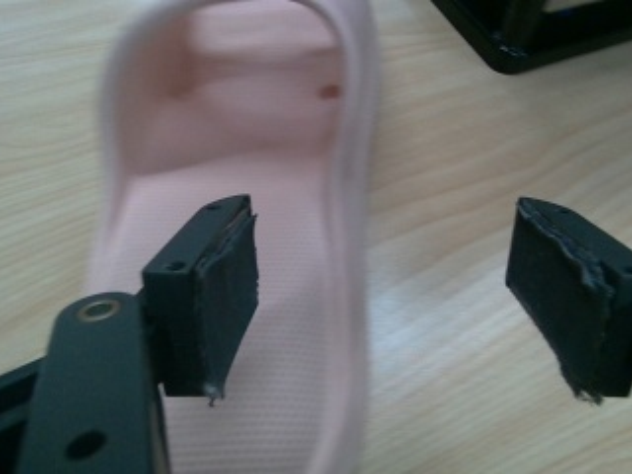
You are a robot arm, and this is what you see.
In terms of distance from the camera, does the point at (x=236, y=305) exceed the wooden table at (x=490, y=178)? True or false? false
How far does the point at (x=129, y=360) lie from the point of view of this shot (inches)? approx. 2.5in
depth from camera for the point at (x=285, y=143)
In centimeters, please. approx. 20.5cm
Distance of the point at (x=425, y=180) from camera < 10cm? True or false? false
